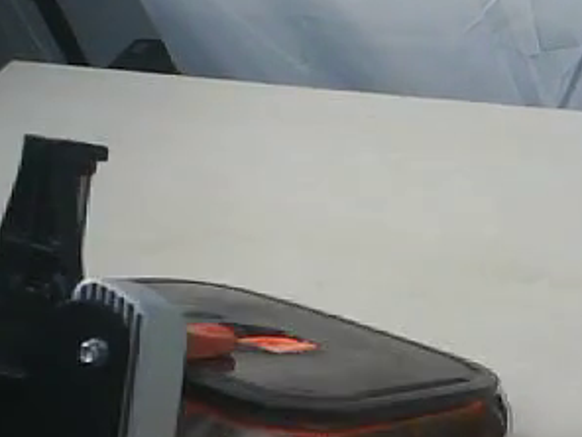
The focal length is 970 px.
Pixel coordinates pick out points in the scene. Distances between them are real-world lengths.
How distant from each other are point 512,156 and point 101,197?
1.098ft

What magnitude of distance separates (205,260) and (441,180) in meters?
0.176

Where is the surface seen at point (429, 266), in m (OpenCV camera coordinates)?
(0.088, 0.031, 0.614)

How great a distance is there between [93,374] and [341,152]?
1.710 ft

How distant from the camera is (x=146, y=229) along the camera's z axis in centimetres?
75.2

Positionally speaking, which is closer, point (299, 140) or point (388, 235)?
point (388, 235)

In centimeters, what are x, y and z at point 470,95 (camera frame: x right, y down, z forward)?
(16.5, -11.4, 88.4)

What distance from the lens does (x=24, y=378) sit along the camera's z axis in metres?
0.249

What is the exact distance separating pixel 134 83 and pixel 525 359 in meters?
0.543

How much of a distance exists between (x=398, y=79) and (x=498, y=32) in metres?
0.135

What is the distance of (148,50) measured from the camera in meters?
1.413

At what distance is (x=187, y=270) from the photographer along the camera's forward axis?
69.4 centimetres

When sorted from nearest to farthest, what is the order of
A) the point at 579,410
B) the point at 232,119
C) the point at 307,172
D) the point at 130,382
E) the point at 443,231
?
the point at 130,382 < the point at 579,410 < the point at 443,231 < the point at 307,172 < the point at 232,119

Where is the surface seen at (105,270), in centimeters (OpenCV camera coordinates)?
(-13.3, 3.8, 72.6)

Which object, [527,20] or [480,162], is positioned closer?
[480,162]

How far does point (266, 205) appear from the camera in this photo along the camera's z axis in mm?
723

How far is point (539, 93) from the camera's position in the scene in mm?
831

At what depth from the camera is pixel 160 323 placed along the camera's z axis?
9.43 inches

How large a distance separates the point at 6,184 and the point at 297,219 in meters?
0.304

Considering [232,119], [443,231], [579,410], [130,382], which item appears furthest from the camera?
[232,119]

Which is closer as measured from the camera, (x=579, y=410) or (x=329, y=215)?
(x=579, y=410)

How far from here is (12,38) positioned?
159.0cm

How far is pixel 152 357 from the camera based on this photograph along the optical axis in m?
0.238
